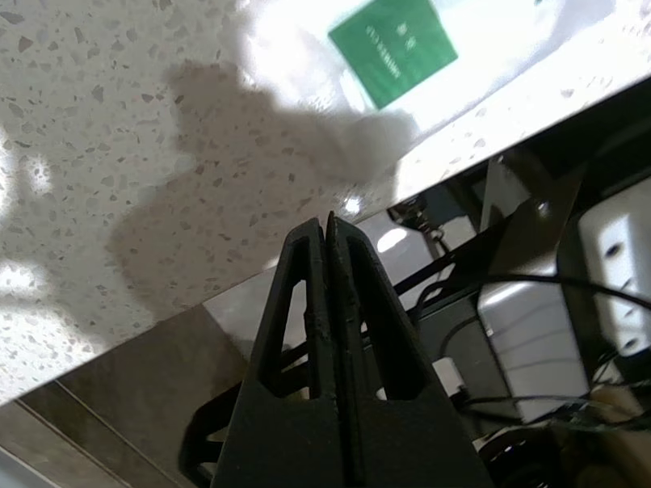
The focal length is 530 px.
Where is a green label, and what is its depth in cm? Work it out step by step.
Location: (390, 39)
Edge pixels: (370, 2), (422, 81)
Size in pixels = √((422 - 370)² + (81 - 2)²) = 95 px
Real size ≈ 2.8 cm
Depth = focal length × real size / size in pixels = 530 × 2.8 / 95 = 15.6 cm
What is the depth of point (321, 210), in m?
0.19
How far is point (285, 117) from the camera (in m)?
0.17
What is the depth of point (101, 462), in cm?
65.3
